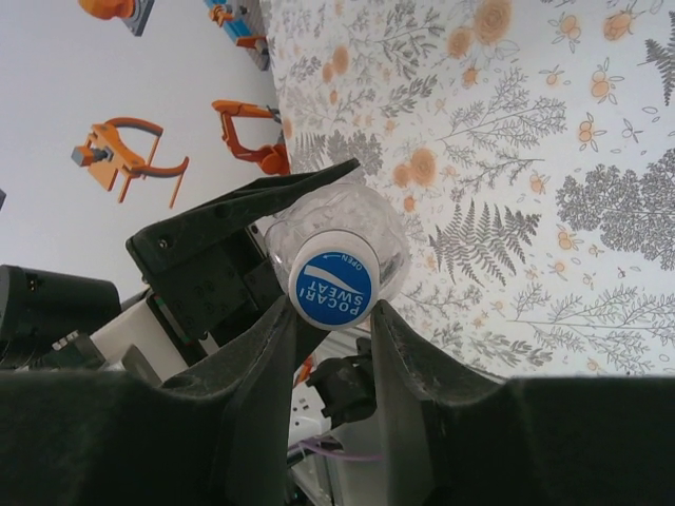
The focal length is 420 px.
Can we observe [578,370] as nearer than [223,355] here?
No

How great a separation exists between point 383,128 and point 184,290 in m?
0.417

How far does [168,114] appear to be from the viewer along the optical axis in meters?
0.759

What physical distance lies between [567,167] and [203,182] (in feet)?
2.092

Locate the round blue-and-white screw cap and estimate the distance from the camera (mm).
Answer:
[335,288], 143 mm

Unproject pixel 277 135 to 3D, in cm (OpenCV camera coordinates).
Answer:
(-13.1, -24.6, 87.8)

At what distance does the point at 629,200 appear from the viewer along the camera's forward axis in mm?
329

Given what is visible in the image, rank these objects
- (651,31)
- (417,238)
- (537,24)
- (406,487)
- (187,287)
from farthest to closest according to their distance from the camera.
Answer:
(417,238)
(537,24)
(651,31)
(187,287)
(406,487)

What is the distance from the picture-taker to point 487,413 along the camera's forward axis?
0.039 metres

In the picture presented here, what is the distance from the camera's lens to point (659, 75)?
0.295m

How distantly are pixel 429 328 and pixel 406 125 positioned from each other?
27.1 cm

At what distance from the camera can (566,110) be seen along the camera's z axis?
1.159 ft

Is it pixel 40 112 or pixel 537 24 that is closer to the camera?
pixel 537 24

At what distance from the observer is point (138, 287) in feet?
2.426

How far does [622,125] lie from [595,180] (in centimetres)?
4.7

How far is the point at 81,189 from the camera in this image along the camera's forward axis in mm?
687

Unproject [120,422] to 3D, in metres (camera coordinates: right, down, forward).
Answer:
(-0.017, 0.014, 0.033)

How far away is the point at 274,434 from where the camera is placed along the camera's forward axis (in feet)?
0.281
